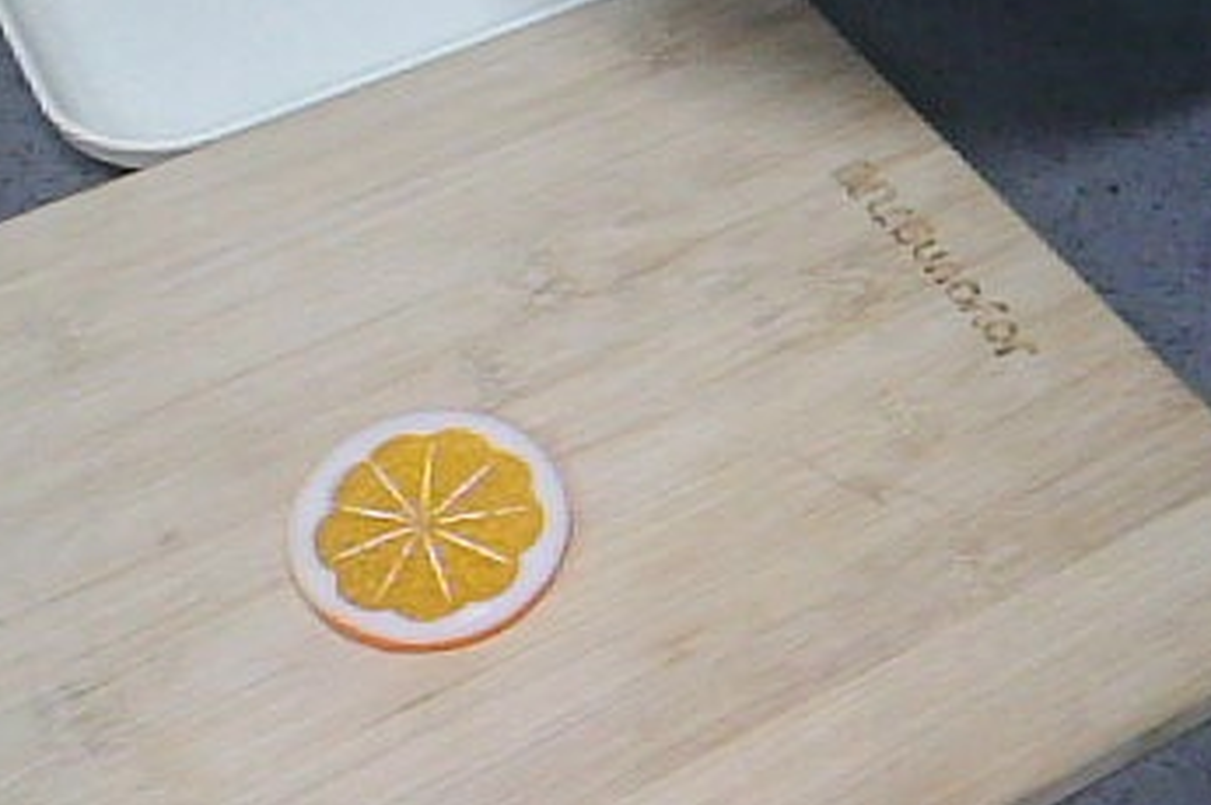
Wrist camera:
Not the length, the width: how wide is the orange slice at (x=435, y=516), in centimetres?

Roughly 5.7 centimetres.

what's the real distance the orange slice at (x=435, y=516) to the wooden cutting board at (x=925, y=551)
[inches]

approx 3.9 inches

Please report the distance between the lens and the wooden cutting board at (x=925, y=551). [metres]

Close to 0.346 metres.

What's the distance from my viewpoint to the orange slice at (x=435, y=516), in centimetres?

I'd say 35.1 centimetres.

